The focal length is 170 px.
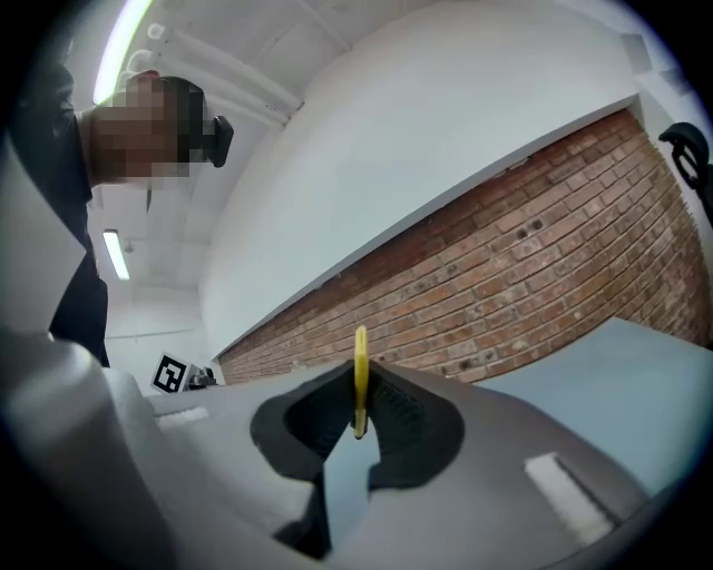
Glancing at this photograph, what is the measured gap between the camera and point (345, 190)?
0.660 meters

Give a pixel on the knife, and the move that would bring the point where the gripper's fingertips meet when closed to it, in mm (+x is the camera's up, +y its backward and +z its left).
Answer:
(360, 384), offset (-13, 8, -6)

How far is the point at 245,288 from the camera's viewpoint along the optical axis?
1.185 meters

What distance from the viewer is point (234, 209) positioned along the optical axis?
1413 millimetres

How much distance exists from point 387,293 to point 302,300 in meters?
0.558

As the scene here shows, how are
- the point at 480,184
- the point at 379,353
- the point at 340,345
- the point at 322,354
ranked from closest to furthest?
the point at 480,184 < the point at 379,353 < the point at 340,345 < the point at 322,354

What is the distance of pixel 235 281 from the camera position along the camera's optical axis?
1312 millimetres

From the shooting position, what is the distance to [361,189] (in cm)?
62.1

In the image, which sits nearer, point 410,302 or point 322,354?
point 410,302

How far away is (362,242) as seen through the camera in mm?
620

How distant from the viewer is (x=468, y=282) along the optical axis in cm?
55.1

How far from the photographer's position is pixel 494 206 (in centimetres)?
49.2

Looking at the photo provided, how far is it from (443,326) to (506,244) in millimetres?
375

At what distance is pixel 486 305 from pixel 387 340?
420mm

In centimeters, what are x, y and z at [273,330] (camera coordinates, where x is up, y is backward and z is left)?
(-37.7, -119.8, 69.0)

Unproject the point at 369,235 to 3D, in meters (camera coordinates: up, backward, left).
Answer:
(0.169, -0.606, -0.024)

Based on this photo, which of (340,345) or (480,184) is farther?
(340,345)

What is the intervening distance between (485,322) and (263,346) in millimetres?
1583
